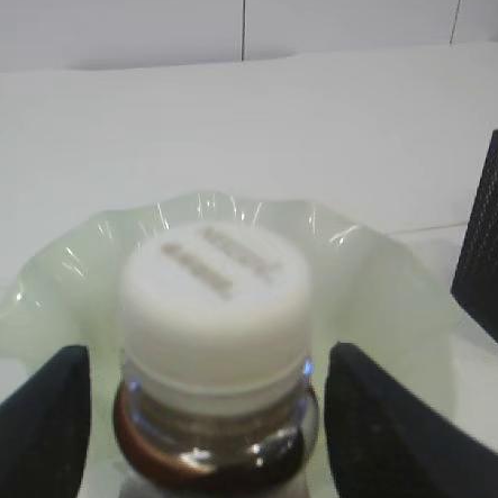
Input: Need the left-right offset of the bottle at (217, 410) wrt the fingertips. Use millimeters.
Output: Approximately 1 millimetre to the right.
